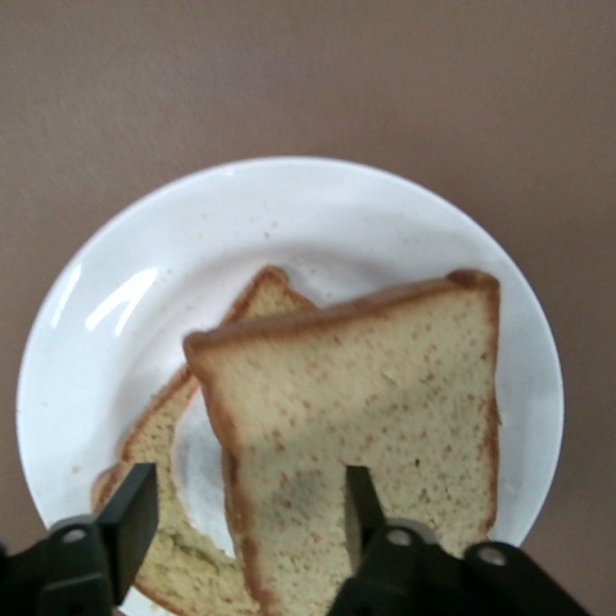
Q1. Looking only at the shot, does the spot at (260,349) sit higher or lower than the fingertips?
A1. higher

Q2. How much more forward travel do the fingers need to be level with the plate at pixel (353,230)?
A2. 4.5 cm

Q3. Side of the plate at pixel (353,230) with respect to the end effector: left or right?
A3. right

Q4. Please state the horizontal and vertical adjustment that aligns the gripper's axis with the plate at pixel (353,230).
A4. right 3.8 cm, then up 8.7 cm

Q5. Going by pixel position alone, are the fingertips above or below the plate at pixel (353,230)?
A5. below

